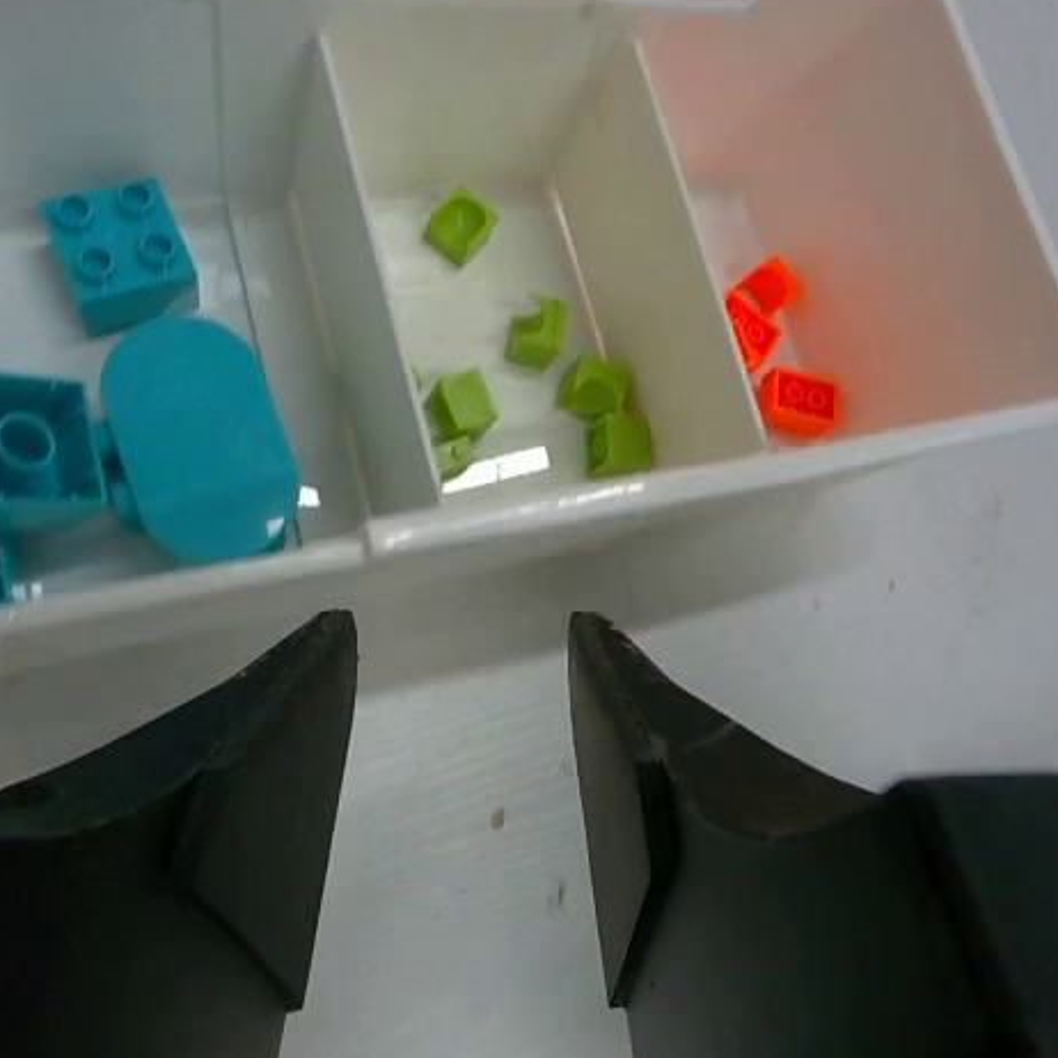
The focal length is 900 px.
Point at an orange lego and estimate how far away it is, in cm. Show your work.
Pixel: (795, 399)
Edges: (792, 432), (806, 375)
Size in the image = sqrt((806 - 792)**2 + (432 - 375)**2) = 59 px
Real size ~ 2.0 cm
Depth = focal length * real size / size in the image = 900 * 2.0 / 59 = 30.5 cm
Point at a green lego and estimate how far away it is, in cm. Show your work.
Pixel: (461, 227)
Edges: (439, 250), (483, 200)
Size in the image = sqrt((483 - 439)**2 + (250 - 200)**2) = 67 px
Real size ~ 2.0 cm
Depth = focal length * real size / size in the image = 900 * 2.0 / 67 = 26.9 cm
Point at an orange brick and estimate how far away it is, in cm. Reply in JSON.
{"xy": [770, 285], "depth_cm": 31.0}
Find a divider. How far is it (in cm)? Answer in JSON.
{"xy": [333, 227], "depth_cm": 23.2}
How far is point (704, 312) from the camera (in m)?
0.23
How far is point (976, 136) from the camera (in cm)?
24.5
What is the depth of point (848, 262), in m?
0.29
